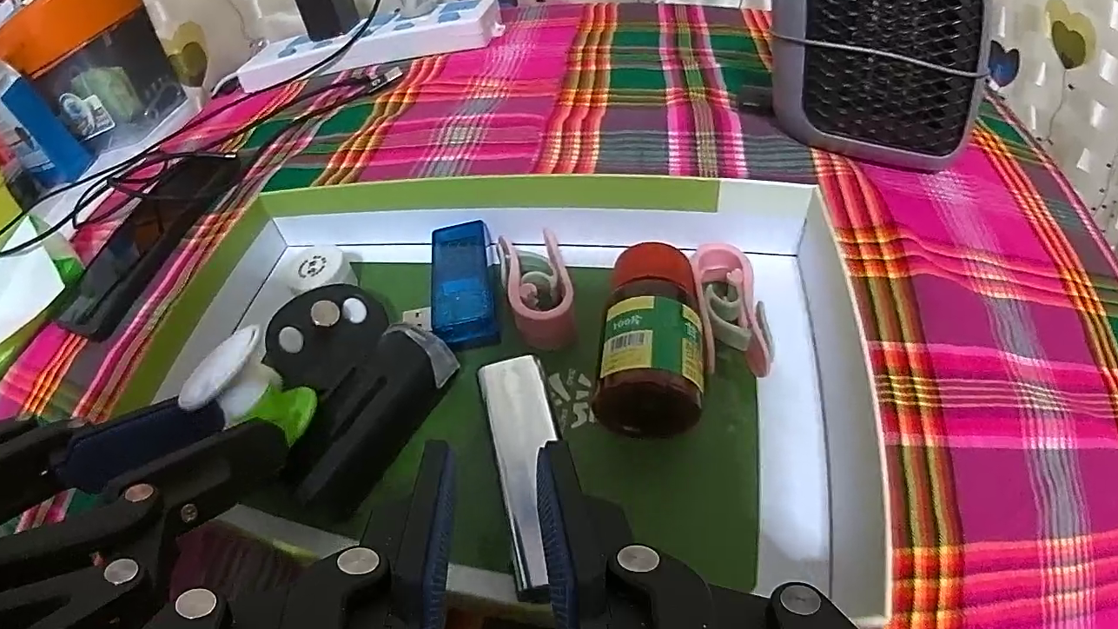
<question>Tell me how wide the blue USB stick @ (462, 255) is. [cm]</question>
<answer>My estimate is 2.3 centimetres.</answer>
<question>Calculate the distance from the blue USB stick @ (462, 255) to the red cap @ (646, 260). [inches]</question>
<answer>2.8 inches or so.</answer>
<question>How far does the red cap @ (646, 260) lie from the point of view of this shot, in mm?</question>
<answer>Close to 161 millimetres.</answer>
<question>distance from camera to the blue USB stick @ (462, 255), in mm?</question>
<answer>200 millimetres from the camera.</answer>
